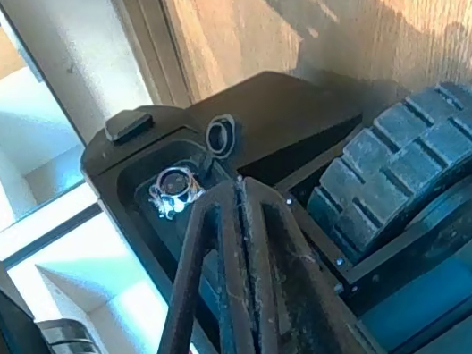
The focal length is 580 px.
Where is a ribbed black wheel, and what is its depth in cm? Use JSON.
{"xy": [434, 139], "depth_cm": 31.8}
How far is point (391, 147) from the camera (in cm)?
32.6
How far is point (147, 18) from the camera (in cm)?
91.3
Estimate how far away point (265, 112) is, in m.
0.448
